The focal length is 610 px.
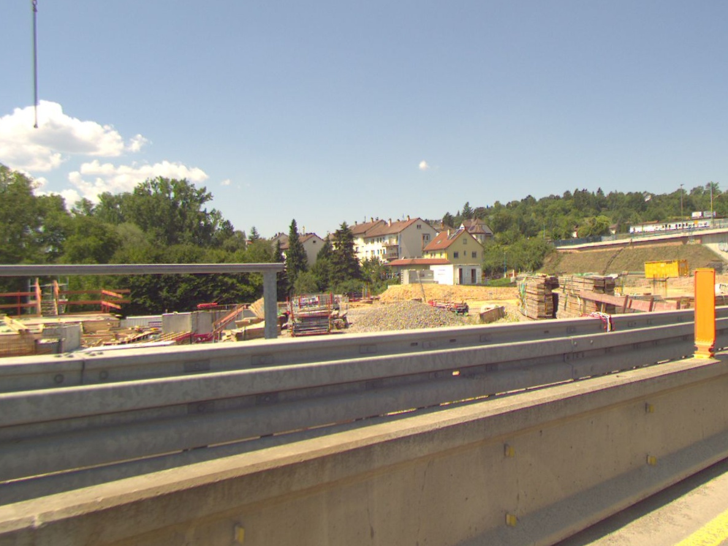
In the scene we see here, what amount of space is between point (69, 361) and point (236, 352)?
24.7 feet

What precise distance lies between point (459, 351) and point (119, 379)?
1254 centimetres

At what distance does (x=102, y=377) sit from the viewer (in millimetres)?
17913

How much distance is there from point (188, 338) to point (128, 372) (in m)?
16.4

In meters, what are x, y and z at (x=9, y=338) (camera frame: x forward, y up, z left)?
(22.27, -2.23, 12.53)

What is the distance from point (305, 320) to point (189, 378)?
5133 millimetres

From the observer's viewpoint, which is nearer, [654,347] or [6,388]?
[654,347]

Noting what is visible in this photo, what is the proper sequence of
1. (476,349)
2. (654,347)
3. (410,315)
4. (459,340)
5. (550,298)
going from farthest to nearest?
(410,315) → (459,340) → (550,298) → (476,349) → (654,347)

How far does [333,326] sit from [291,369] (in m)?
4.41

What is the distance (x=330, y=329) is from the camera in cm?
2575

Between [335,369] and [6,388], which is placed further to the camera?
[335,369]

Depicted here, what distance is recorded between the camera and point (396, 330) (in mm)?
26223

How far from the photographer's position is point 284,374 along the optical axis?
77.4ft

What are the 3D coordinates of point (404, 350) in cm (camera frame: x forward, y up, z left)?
(2479, -305, -168)

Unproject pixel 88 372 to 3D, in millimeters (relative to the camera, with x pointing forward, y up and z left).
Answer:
(17712, -2722, 7769)

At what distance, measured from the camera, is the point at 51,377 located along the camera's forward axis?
16.9m

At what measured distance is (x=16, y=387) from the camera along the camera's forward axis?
54.2 ft

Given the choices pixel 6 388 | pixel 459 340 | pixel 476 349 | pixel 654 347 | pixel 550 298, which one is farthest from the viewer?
pixel 459 340

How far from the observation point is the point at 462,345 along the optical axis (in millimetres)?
24768

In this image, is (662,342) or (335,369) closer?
(662,342)

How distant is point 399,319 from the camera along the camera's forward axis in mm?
27672

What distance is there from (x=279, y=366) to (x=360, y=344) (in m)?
3.39

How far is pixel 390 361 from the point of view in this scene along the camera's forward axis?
24362 mm
